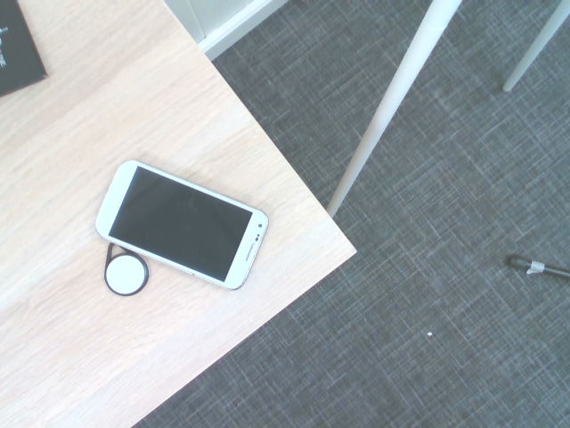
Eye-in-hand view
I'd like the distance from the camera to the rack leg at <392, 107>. roughly 56.5 centimetres
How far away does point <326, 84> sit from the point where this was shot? roughly 122.7 centimetres
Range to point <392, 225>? roughly 118.3 centimetres
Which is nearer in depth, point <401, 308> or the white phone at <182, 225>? the white phone at <182, 225>
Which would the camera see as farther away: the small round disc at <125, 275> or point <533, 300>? point <533, 300>
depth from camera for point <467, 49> roughly 120.5 centimetres
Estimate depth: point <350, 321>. roughly 115.8 centimetres
